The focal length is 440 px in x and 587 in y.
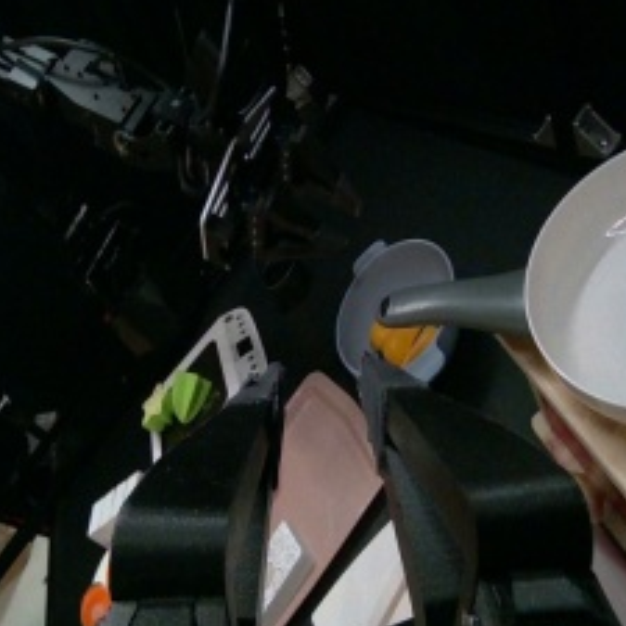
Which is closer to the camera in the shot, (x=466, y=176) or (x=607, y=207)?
(x=607, y=207)

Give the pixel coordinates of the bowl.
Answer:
(399, 282)

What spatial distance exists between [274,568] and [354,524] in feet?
0.25

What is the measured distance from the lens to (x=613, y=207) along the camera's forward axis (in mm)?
232

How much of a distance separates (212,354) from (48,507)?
41.0 centimetres

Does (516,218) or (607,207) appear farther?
(516,218)

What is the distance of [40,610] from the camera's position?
1.981ft

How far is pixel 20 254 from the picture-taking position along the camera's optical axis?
29.36 inches

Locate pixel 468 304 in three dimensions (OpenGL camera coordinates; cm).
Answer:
(8.9, 0.4, -25.3)

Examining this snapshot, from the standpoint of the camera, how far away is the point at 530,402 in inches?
13.12

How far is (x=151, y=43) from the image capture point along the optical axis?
29.07 inches

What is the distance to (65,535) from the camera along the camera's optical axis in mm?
664

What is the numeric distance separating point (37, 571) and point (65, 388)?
273mm

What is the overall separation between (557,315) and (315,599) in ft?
0.83

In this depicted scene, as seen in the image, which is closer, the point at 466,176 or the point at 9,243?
the point at 466,176

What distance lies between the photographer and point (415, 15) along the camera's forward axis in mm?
513

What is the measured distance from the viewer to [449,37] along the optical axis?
490mm

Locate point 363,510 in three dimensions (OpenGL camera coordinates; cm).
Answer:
(4.2, -12.6, -37.0)
